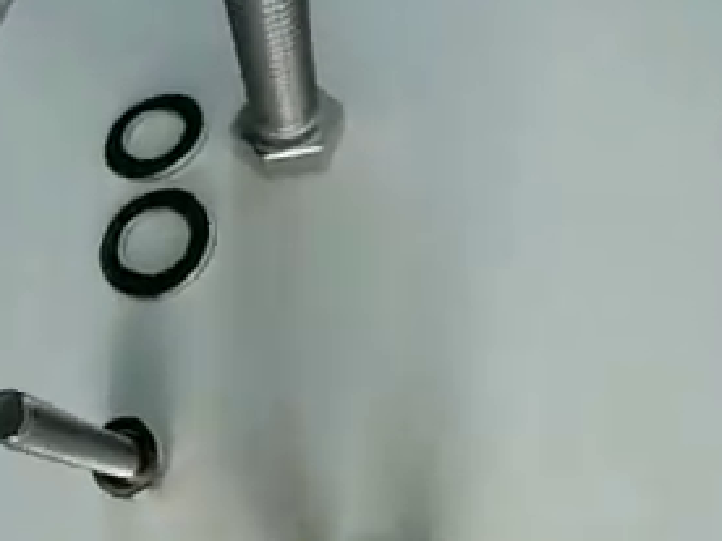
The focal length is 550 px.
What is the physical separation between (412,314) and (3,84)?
0.649 feet

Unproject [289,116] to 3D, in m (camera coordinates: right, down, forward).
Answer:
(-0.019, -0.043, 0.148)

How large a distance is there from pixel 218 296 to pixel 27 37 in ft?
0.578

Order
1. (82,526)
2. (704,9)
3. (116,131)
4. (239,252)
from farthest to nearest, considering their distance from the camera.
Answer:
1. (704,9)
2. (116,131)
3. (239,252)
4. (82,526)

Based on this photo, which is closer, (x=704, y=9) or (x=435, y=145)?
(x=435, y=145)

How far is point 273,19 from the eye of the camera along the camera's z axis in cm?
11.7

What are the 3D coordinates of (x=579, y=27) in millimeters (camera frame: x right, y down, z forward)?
(88, -102, 199)

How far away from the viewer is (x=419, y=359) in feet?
0.457

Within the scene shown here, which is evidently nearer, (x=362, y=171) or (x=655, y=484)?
(x=655, y=484)

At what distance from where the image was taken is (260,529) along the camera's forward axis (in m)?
0.121

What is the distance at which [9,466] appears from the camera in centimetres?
12.6

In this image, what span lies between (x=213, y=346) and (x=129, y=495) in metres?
0.045

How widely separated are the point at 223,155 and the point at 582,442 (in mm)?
134

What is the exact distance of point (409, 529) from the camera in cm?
12.1

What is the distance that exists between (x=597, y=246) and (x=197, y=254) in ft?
0.380

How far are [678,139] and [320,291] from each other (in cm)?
14.0

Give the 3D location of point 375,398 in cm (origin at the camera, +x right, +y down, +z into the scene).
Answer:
(0.4, 3.2, 13.5)

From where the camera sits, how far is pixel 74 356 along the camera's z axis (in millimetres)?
140

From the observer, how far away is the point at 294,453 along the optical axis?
0.129 meters

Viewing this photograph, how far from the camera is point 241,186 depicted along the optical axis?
163 millimetres

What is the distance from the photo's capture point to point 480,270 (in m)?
0.150

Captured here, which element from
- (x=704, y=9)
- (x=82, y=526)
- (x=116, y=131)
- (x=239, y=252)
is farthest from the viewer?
(x=704, y=9)
